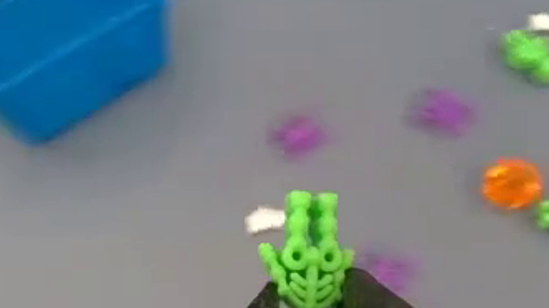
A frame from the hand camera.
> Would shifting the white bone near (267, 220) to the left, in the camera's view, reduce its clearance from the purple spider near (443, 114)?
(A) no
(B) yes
(A) no
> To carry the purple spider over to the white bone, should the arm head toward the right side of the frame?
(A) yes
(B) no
(B) no
